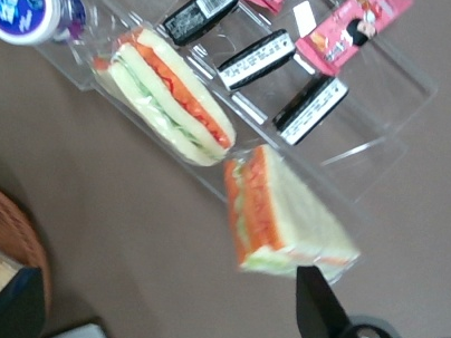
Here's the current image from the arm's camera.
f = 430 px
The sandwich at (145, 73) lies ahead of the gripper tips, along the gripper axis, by 164 mm.
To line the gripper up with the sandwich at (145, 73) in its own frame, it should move 31 mm to the left and 69 mm up.
